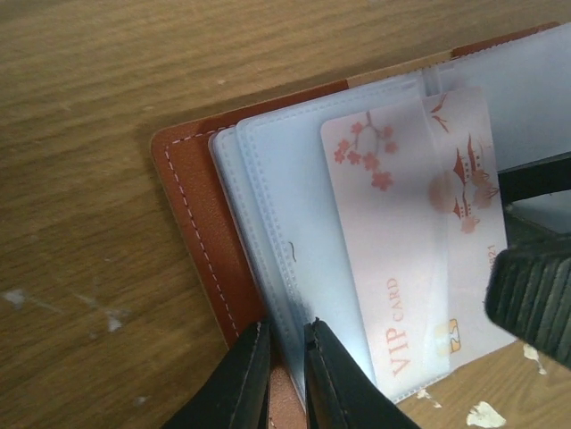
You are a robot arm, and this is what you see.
[INFO] the card holder at (192, 206) distance from viewpoint: 88 mm
[INFO] farther item, the spot at (235, 261) vs the spot at (520, 410): the spot at (520, 410)
[INFO] the pale pink-white VIP card at (401, 232) depth estimate: 101 mm
